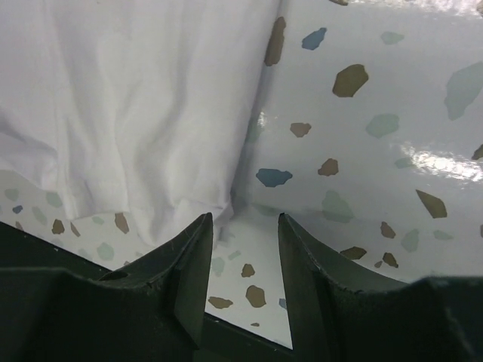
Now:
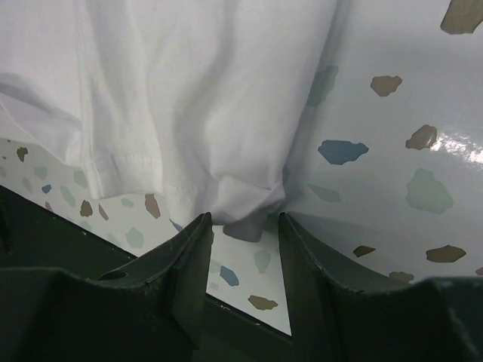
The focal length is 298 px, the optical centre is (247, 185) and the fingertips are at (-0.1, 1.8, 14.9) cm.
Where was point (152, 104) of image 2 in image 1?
[122, 142]
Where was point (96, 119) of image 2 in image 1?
[71, 152]
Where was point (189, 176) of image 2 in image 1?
[151, 198]
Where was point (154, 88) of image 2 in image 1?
[123, 130]
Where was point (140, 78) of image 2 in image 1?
[111, 120]
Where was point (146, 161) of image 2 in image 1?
[116, 186]
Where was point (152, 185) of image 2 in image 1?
[121, 206]
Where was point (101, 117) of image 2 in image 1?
[75, 150]
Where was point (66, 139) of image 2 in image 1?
[41, 167]
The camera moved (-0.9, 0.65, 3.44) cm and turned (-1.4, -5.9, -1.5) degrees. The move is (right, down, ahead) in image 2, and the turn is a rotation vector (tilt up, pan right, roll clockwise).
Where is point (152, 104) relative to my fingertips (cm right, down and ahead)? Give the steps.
In image 1: (122, 142)
Lens distortion: small
Without the rotation = (122, 142) rotated by (1.4, 5.9, 1.5) degrees = (158, 133)
Shift in y = 133 - 104 = 29 px
Pixels from centre = 133 - 185 = -52 px
Depth = (focal length * move down - pixels from centre * move ahead) / shift = (298 * 0.65 - (-52) * 3.44) / 29 = (193.7 - (-178.88)) / 29 = 372.58 / 29 = 12.8 cm
Right of the camera = (x - centre x) * depth / focal length = (152 - 247) * 12.8 / 298 = -4.1 cm
Down from the camera = (y - centre y) * depth / focal length = (104 - 185) * 12.8 / 298 = -3.5 cm
From the fingertips = (right, down, depth) - fingertips = (-4.1, -3.5, 12.8) - (-0.1, 1.8, 14.9) = (-4.0, -5.3, -2.1) cm
Between the fingers? no
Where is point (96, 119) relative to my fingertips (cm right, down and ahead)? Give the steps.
In image 1: (71, 152)
Lens distortion: small
Without the rotation = (71, 152) rotated by (1.4, 5.9, 1.5) degrees = (111, 143)
Shift in y = 143 - 119 = 24 px
Pixels from centre = 143 - 185 = -42 px
Depth = (focal length * move down - pixels from centre * move ahead) / shift = (298 * 0.65 - (-42) * 3.44) / 24 = (193.7 - (-144.48)) / 24 = 338.18 / 24 = 14.1 cm
Right of the camera = (x - centre x) * depth / focal length = (96 - 247) * 14.1 / 298 = -7.1 cm
Down from the camera = (y - centre y) * depth / focal length = (119 - 185) * 14.1 / 298 = -3.1 cm
From the fingertips = (right, down, depth) - fingertips = (-7.1, -3.1, 14.1) - (-0.1, 1.8, 14.9) = (-7.0, -4.9, -0.8) cm
Between the fingers? no
